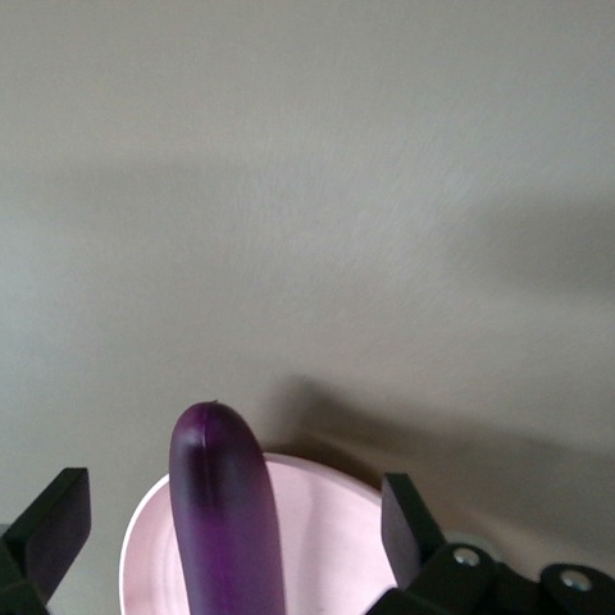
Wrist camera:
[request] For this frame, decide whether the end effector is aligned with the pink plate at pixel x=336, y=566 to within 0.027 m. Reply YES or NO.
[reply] NO
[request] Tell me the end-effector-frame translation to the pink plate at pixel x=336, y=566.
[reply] right: 0.040 m, then down: 0.052 m, then forward: 0.045 m
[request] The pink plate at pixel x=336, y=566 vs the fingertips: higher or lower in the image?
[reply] lower
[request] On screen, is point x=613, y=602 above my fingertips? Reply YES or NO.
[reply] NO
